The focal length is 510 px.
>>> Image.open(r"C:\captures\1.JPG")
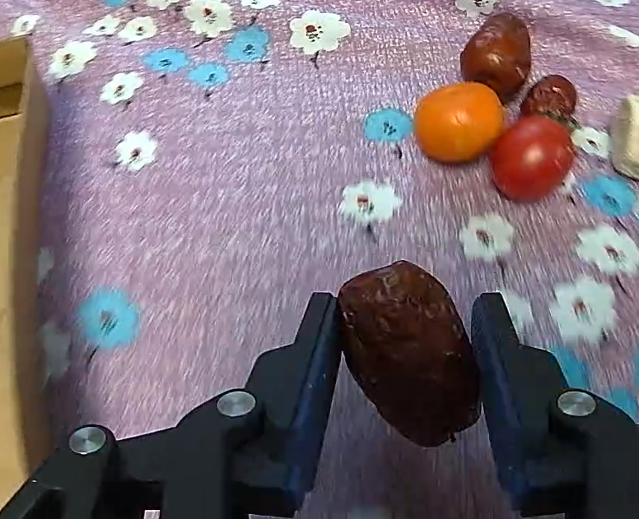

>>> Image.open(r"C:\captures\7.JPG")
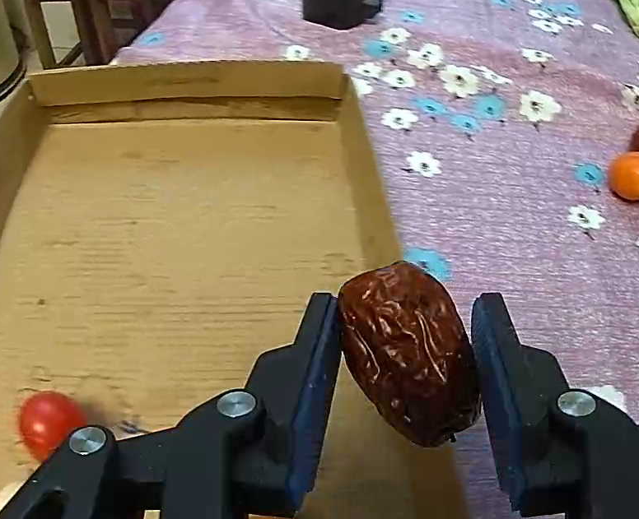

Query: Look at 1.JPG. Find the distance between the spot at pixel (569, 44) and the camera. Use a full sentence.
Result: The camera sees the spot at pixel (569, 44) at a depth of 21.3 cm.
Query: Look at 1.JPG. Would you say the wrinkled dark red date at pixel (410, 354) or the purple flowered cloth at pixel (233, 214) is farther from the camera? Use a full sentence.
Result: Between the wrinkled dark red date at pixel (410, 354) and the purple flowered cloth at pixel (233, 214), the more distant from the lens is the purple flowered cloth.
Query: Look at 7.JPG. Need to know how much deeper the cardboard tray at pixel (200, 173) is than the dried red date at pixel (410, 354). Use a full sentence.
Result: The depth of the cardboard tray at pixel (200, 173) minus the depth of the dried red date at pixel (410, 354) comes out to 16.5 cm.
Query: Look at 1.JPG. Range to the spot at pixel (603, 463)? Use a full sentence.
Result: Along the camera's viewing axis, the spot at pixel (603, 463) is 6.3 cm out.
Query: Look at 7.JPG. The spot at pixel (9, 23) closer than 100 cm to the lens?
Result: No
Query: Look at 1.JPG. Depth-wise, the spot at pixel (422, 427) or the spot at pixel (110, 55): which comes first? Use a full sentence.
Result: From the camera's viewpoint, the closer of the spot at pixel (422, 427) and the spot at pixel (110, 55) is the spot at pixel (422, 427).
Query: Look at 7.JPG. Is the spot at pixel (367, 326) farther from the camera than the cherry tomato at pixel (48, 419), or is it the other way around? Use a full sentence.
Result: In terms of distance to the camera, between the spot at pixel (367, 326) and the cherry tomato at pixel (48, 419) the larger belongs to the cherry tomato at pixel (48, 419).
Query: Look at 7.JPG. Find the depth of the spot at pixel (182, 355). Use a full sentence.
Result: The z-distance from the camera to the spot at pixel (182, 355) is 20.6 cm.
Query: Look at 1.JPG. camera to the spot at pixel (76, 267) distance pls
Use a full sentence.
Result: Along the camera's viewing axis, the spot at pixel (76, 267) is 17.4 cm out.
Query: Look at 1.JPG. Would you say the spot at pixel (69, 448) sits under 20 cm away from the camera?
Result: Yes
